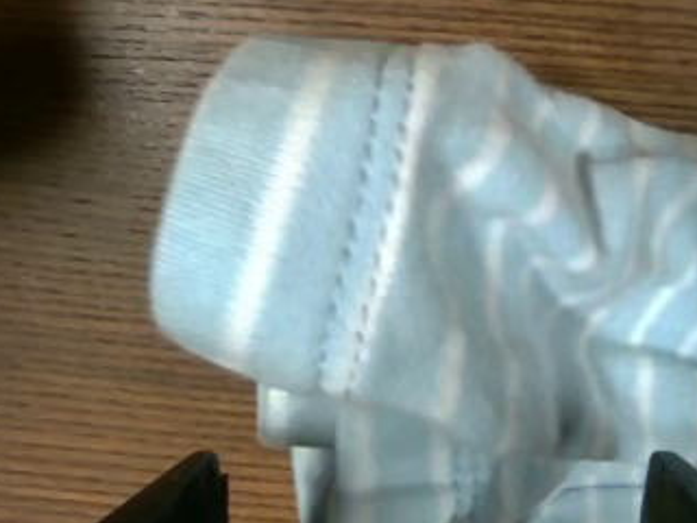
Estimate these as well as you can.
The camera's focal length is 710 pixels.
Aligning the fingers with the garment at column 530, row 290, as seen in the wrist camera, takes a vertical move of 2.1 centimetres up.
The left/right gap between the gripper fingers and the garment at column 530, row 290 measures 1.4 centimetres right.
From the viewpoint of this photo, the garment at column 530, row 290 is 10.1 centimetres away.
